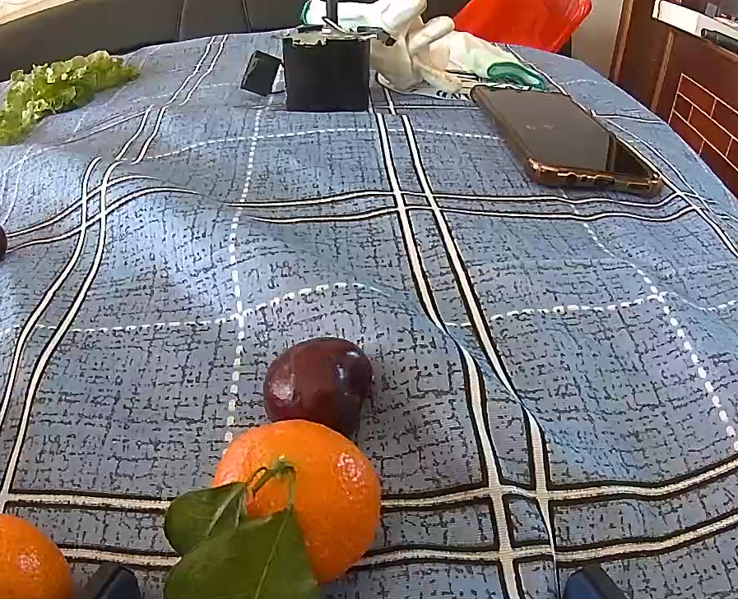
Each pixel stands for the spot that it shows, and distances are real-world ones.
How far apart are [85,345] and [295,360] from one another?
85 millimetres

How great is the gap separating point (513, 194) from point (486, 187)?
13 mm

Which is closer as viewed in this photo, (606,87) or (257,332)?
(257,332)

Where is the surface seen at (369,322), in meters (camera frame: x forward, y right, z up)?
(0.145, 0.000, -0.007)

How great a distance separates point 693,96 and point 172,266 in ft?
3.883

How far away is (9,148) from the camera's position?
0.282 m

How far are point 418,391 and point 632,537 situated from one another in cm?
6.7

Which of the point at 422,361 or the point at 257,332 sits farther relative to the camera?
the point at 257,332

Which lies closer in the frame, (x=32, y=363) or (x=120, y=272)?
(x=32, y=363)

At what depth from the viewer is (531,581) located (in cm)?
9.3

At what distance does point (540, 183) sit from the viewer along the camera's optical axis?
0.785 ft

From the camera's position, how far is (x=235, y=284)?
0.166m

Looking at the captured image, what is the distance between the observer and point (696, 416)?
0.414 feet

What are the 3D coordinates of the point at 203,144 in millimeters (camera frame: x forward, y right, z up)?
(268, -91, 92)

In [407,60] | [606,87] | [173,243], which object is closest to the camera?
[173,243]

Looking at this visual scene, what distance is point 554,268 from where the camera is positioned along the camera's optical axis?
181 mm

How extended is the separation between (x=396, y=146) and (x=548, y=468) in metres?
0.198

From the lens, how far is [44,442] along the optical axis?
0.409ft

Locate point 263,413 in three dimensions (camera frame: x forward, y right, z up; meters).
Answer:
(0.136, -0.029, -0.031)

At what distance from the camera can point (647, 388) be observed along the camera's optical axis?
13.7 centimetres

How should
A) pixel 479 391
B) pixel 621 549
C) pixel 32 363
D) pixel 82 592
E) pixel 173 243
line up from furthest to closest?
pixel 173 243 > pixel 32 363 > pixel 479 391 > pixel 621 549 > pixel 82 592

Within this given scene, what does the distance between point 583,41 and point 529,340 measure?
1554mm

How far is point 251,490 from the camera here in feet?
0.275
